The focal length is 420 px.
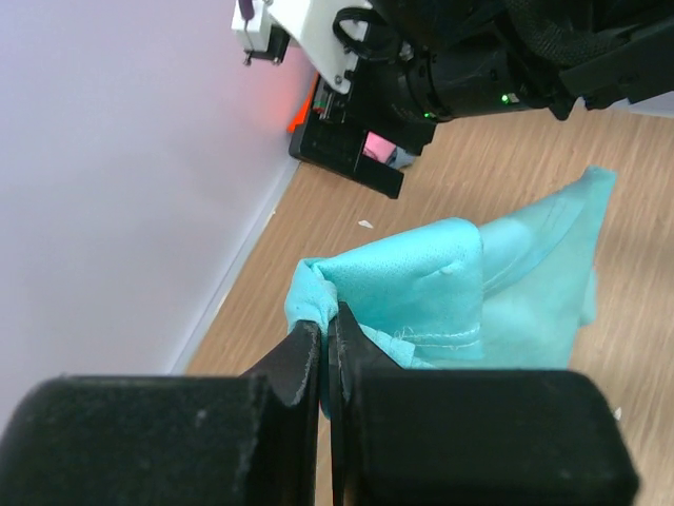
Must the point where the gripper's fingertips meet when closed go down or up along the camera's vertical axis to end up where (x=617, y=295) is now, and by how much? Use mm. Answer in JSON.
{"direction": "down", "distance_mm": 35}

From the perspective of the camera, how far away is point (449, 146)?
0.714m

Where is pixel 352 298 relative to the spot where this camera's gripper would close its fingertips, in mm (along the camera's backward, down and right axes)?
(-18, -1, 9)

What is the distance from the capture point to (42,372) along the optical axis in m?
0.550

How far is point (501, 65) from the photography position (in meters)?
0.191

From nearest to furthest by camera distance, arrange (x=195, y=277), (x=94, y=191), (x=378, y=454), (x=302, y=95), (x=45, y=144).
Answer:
(x=378, y=454) < (x=45, y=144) < (x=94, y=191) < (x=195, y=277) < (x=302, y=95)

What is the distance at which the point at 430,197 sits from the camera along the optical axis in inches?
27.12

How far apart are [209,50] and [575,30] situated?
22.65 inches

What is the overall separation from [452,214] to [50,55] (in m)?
0.566

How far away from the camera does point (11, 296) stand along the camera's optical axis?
49.1cm

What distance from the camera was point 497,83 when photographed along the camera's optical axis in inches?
7.81

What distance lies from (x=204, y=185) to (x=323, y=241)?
22.1 cm

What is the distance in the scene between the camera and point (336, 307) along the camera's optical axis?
0.133 meters

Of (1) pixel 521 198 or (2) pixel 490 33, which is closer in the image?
(2) pixel 490 33

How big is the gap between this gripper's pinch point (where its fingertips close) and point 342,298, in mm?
18

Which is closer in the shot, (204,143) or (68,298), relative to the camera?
(68,298)

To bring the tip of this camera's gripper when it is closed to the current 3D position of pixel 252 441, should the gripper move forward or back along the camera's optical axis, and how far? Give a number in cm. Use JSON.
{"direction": "back", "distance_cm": 11.7}

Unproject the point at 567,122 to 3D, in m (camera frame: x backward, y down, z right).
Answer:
(-0.656, -0.212, 0.367)

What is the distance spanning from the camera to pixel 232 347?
711mm

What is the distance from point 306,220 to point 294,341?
0.665m

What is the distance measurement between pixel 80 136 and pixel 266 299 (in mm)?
369

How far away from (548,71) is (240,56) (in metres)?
0.586

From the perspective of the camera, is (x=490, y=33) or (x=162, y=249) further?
(x=162, y=249)

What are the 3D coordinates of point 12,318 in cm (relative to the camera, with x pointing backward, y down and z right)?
(-49.9, 7.8, -39.8)

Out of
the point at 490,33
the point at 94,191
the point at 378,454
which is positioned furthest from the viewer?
the point at 94,191

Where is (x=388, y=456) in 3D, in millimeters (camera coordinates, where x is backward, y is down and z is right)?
(-31, 15, 4)

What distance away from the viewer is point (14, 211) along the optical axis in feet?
1.533
